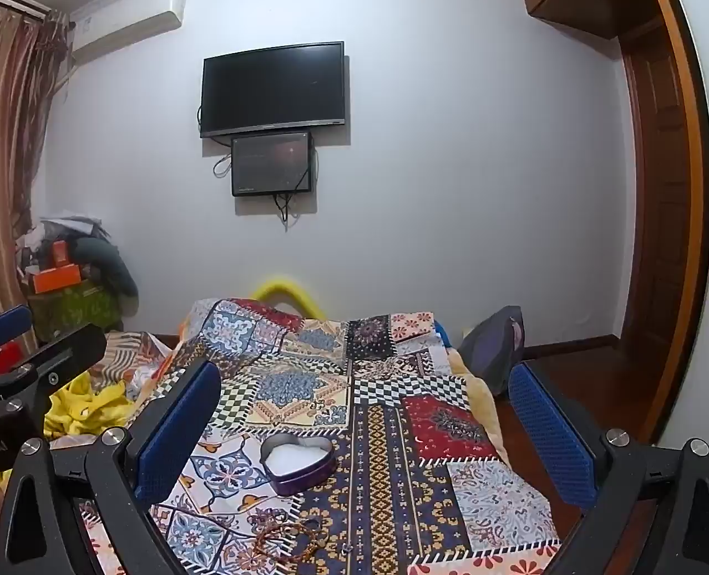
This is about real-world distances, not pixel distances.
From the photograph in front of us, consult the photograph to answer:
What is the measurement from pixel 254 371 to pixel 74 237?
1.47 metres

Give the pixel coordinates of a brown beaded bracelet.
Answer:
(291, 538)

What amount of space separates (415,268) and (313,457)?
137.3cm

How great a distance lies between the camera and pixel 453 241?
1.67 metres

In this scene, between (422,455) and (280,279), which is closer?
(422,455)

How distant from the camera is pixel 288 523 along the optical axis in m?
0.32

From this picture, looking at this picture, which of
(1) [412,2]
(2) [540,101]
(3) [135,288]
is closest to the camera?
(1) [412,2]

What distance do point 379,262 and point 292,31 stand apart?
4.280 ft

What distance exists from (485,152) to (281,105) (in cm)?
103.3

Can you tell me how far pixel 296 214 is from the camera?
5.364ft

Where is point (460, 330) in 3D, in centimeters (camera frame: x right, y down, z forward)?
(57.4, 23.7, 179.3)

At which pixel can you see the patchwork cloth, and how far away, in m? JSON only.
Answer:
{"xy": [427, 483], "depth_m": 0.369}

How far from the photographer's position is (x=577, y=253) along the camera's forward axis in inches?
66.22

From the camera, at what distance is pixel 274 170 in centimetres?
150.7

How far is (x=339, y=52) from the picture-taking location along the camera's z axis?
1.36 metres

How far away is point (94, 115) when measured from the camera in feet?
4.81

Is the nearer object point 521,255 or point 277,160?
point 277,160

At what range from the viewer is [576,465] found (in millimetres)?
68

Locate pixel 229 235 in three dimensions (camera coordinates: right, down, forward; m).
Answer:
(-0.638, -0.262, 1.662)
